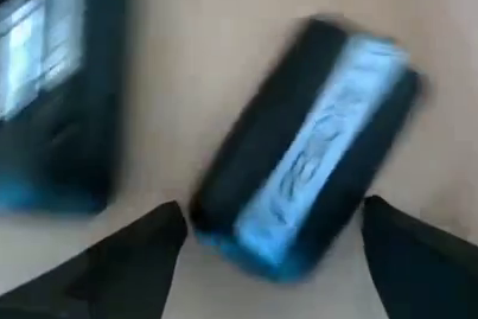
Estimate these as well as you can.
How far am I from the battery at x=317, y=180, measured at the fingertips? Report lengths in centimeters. 2.3cm
